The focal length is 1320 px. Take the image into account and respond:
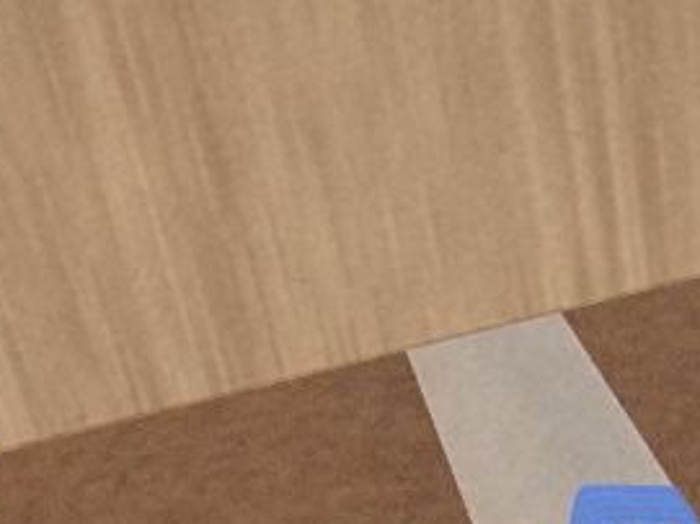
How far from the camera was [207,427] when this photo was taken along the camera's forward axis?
31.54 inches

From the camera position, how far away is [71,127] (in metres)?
0.221

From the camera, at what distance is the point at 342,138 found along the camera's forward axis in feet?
0.751

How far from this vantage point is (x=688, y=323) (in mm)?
796

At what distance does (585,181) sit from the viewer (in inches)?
9.37

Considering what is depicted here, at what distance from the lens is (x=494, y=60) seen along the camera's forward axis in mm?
227

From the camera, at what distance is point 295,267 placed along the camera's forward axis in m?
0.237

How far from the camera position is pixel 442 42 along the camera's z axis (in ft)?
0.738

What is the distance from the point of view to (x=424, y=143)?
0.759ft
